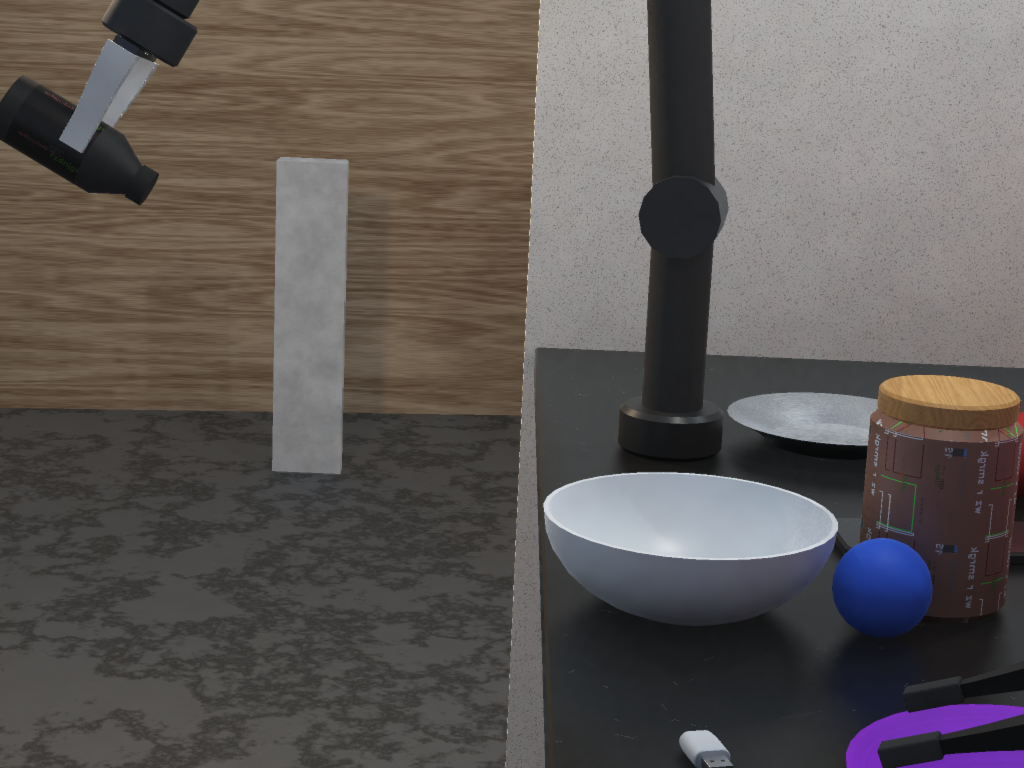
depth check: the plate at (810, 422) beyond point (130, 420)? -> No
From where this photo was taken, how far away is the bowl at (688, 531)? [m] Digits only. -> 1.22
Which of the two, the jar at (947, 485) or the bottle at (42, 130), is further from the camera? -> bottle
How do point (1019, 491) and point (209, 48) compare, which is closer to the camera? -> point (1019, 491)
